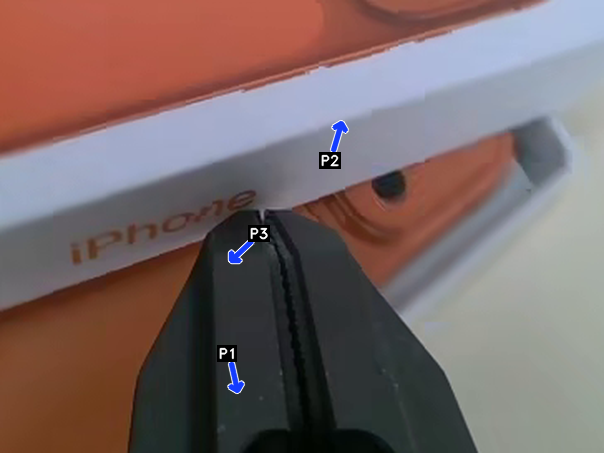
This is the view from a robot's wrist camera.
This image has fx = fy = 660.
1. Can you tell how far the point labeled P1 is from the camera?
around 6.1 cm
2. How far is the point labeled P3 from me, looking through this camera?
around 7.7 cm
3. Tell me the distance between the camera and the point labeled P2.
around 9.4 cm
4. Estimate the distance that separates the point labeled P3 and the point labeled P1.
around 2.0 cm
